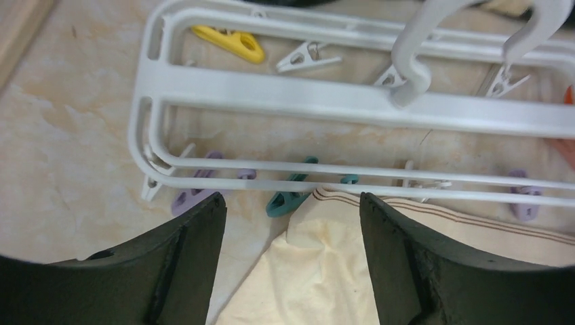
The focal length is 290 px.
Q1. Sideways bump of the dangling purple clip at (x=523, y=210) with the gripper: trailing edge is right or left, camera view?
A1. left

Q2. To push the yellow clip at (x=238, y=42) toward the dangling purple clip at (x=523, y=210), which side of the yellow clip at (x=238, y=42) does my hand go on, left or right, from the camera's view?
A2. left

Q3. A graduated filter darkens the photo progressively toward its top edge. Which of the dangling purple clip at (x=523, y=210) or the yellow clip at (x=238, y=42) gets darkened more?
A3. the yellow clip

